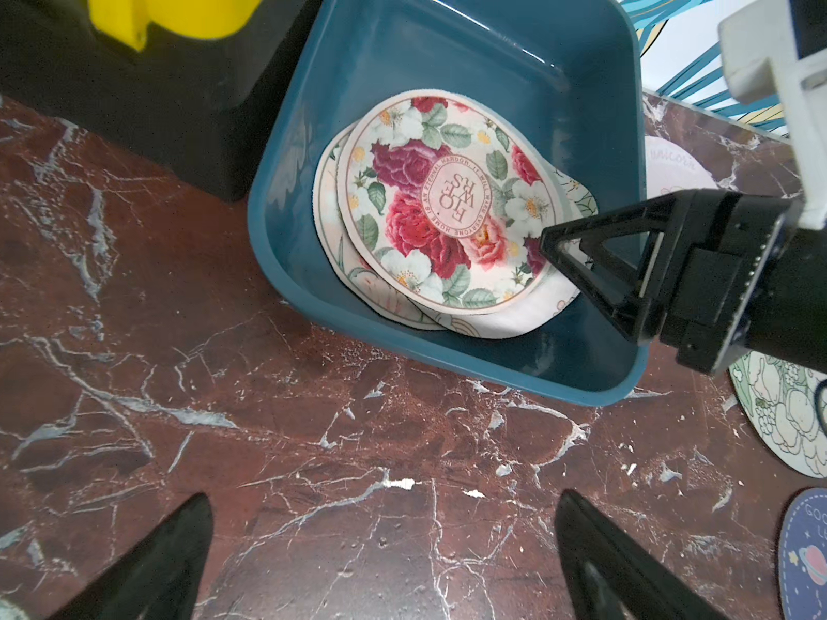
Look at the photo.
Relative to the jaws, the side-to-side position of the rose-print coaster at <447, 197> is 4.9 cm right.
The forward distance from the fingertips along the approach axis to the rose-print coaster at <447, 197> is 20.8 cm.
